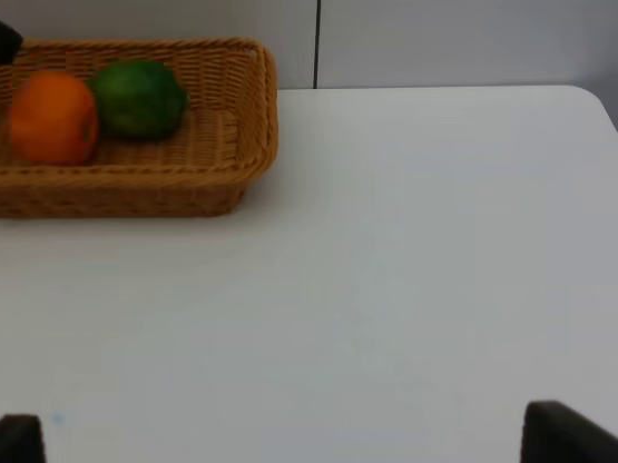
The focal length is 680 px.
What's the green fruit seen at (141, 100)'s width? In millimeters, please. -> Close to 80 mm.
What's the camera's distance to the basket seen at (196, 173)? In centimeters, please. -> Roughly 50.4 cm.
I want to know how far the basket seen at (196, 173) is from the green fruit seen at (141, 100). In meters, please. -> My estimate is 0.117 m.
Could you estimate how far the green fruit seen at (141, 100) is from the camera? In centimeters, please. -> Somewhere near 57.9 cm.
